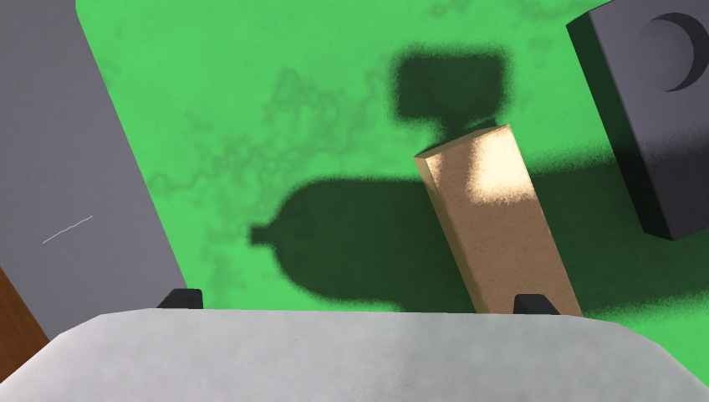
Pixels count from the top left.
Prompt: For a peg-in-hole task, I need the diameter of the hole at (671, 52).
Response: About 3 centimeters

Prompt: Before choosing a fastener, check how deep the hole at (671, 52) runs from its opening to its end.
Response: About 1 centimeter

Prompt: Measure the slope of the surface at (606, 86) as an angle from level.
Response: About 90°

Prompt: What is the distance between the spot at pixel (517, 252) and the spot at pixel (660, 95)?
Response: About 9 centimeters

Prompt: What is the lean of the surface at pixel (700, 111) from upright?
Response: About 90°

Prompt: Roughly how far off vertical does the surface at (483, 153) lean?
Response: About 90°

